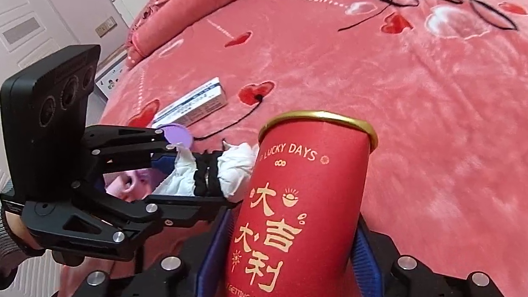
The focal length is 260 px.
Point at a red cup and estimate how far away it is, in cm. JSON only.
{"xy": [302, 224], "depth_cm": 8.7}
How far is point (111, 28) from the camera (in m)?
1.52
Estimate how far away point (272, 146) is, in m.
0.10
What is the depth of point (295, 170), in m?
0.10
